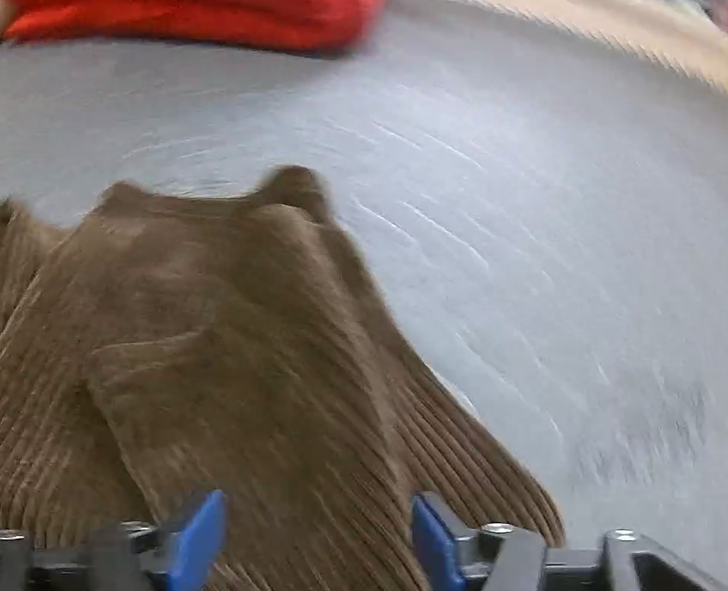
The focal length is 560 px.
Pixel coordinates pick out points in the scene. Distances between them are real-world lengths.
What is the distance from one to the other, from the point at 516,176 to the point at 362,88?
0.791ft

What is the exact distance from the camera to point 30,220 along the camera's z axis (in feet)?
1.202

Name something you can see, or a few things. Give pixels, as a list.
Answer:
- leg fabric (208, 343)

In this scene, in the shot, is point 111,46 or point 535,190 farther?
point 111,46

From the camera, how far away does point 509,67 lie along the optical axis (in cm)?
87.9

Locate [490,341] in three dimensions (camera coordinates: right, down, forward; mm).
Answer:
(91, 32, 407)

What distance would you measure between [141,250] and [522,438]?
0.938ft

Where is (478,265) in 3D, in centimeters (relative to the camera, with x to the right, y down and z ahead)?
(9.5, -2.6, 47.1)

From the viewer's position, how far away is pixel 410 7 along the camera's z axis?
1077 millimetres

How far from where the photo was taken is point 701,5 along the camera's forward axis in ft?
3.830

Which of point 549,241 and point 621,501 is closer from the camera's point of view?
point 621,501

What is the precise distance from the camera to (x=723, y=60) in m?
1.120

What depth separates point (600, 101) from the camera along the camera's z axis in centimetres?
84.7

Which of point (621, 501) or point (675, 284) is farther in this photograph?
point (675, 284)

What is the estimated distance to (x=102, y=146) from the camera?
0.541 metres

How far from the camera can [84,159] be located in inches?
20.46

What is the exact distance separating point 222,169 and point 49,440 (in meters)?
0.350

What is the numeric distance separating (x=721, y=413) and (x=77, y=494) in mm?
450
